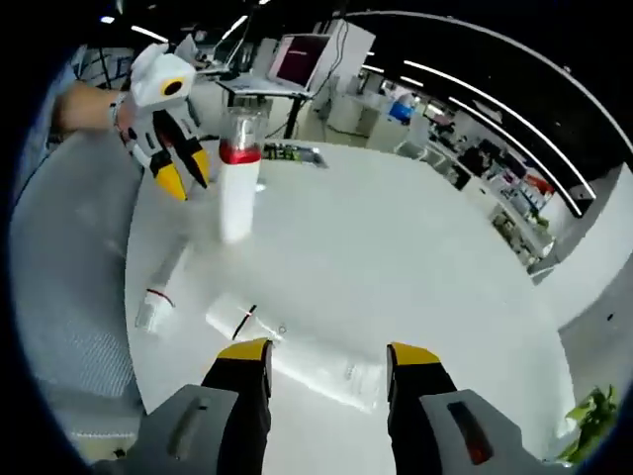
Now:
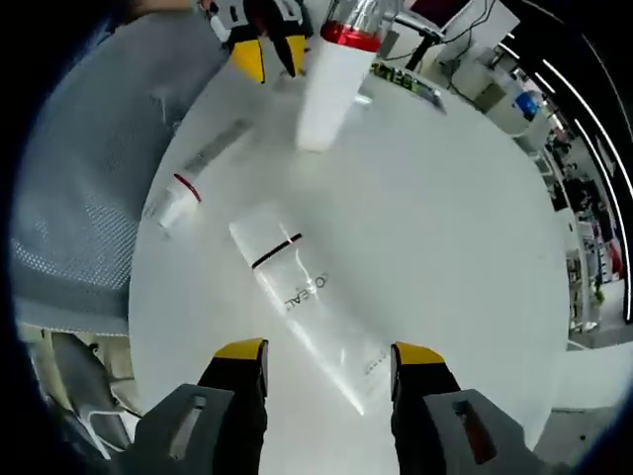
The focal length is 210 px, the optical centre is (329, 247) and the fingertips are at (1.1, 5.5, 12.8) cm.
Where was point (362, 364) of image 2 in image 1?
[343, 374]
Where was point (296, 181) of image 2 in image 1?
[237, 267]
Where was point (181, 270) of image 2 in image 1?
[180, 360]
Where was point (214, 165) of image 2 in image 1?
[175, 274]
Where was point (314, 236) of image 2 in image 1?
[266, 304]
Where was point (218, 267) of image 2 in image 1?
[208, 348]
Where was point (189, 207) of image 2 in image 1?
[167, 311]
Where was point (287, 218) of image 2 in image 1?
[241, 297]
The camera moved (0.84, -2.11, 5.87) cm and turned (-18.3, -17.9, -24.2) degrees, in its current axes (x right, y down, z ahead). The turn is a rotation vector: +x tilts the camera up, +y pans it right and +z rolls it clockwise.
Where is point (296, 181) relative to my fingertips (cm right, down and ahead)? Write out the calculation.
In image 1: (237, 267)
Lens distortion: too large to triangulate
Depth by eye ~ 17.8 cm
Right of the camera ~ -3.0 cm
Down from the camera ~ -5.9 cm
Offset = (right, down, depth) - fingertips = (-3.0, -5.9, 17.8) - (1.1, 5.5, 12.8) = (-4.1, -11.4, 5.0) cm
Is that point where the fingertips would close? no
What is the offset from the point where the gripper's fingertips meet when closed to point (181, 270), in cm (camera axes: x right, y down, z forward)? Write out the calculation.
In image 1: (180, 360)
Lens distortion: too large to triangulate
Depth by eye ~ 13.3 cm
Right of the camera ~ -11.6 cm
Down from the camera ~ 1.8 cm
Offset = (right, down, depth) - fingertips = (-11.6, 1.8, 13.3) - (1.1, 5.5, 12.8) = (-12.7, -3.7, 0.5) cm
Is that point where the fingertips would close? no
